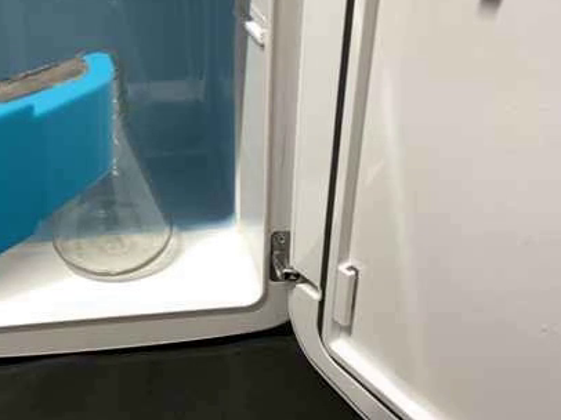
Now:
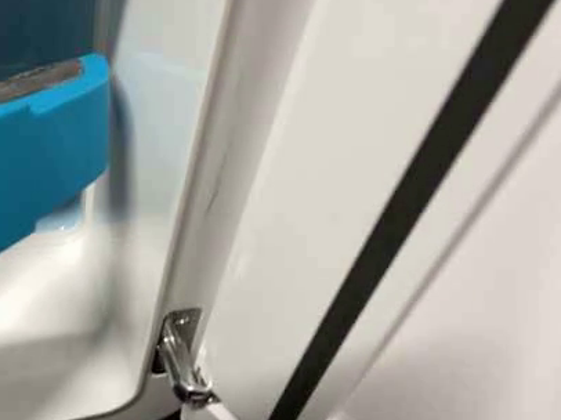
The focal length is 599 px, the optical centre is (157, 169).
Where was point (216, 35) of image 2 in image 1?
[267, 80]
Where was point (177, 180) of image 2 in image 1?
[264, 151]
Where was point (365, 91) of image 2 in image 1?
[319, 89]
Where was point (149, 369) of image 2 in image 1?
[269, 277]
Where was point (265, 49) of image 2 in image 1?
[289, 84]
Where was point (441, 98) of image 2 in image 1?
[337, 84]
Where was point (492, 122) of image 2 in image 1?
[350, 87]
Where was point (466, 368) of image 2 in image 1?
[377, 196]
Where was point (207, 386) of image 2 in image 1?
[295, 271]
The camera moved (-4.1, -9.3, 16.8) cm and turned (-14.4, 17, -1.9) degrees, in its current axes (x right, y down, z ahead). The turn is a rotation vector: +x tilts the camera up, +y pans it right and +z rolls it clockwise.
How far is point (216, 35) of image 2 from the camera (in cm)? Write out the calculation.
In image 1: (267, 80)
Lens distortion: small
Without the rotation = (267, 80) rotated by (14.4, -17, 1.9) degrees = (94, -81)
Shift in x = 94 - 216 = -122 px
Pixels from centre = 94 - 157 = -63 px
Depth = (focal length * move right - pixels from centre * move ahead) / shift = (599 * (-4.1) - (-63) * 16.8) / (-122) = (-2455.9 - (-1058.4)) / (-122) = -1397.5 / (-122) = 11.5 cm
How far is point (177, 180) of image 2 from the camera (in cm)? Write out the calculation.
In image 1: (264, 151)
Lens distortion: small
Without the rotation = (264, 151) rotated by (14.4, -17, 1.9) degrees = (88, -4)
Shift in y = -4 - 180 = -184 px
Pixels from centre = -4 - 169 = -173 px
Depth = (focal length * move down - pixels from centre * move ahead) / shift = (599 * (-9.3) - (-173) * 16.8) / (-184) = (-5570.7 - (-2906.4)) / (-184) = -2664.3 / (-184) = 14.5 cm
